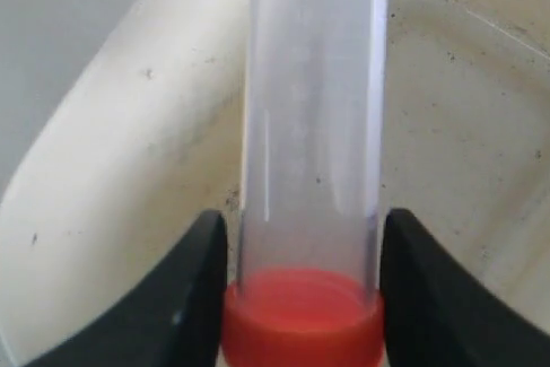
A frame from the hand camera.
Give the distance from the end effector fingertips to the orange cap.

about 0.024 m

